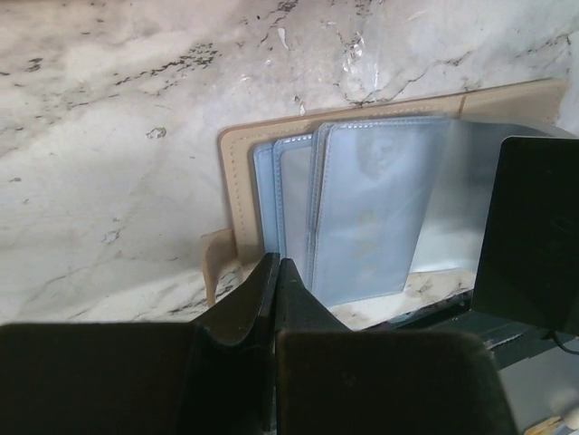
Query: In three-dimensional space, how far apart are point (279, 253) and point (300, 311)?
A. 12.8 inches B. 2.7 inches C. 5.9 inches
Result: B
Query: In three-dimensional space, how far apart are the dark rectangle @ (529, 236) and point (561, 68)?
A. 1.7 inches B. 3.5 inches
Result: B
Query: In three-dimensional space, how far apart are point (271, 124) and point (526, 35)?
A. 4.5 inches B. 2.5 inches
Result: A
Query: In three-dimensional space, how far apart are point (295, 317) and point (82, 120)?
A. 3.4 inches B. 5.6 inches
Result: A
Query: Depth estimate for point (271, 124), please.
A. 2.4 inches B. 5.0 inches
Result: B
